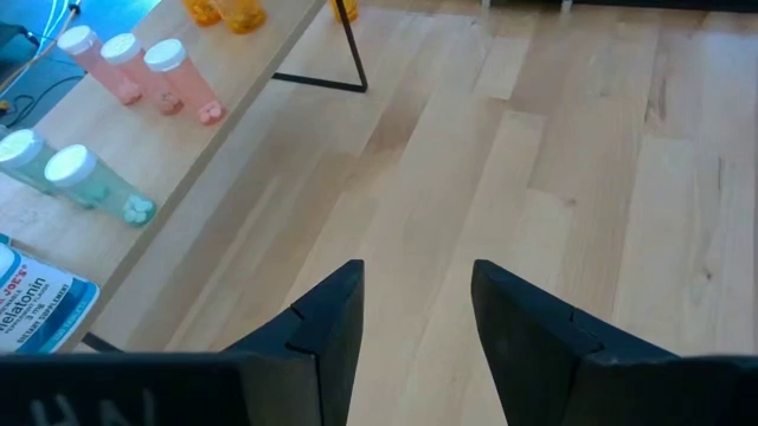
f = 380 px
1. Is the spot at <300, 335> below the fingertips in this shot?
Yes.
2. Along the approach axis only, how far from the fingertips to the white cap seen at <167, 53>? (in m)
0.18 m.
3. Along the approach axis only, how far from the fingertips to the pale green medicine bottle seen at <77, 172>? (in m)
0.12 m.
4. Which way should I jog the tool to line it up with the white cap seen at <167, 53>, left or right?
Left.
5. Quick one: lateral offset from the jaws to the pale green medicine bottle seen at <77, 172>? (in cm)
19 cm left.
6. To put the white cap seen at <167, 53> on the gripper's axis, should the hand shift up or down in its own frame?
Up.
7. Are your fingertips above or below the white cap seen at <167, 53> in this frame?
Below.
